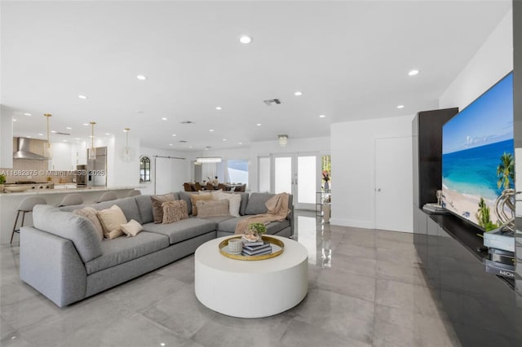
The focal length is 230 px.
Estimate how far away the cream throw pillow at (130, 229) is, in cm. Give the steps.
Endpoints: (123, 232), (140, 223)
Physical size ≈ 26.6 cm
Apparent size = sqrt((140 - 123)^2 + (232 - 223)^2) = 19 px
Depth = focal length * physical size / apparent size = 230 * 26.6 / 19 = 322.0 cm
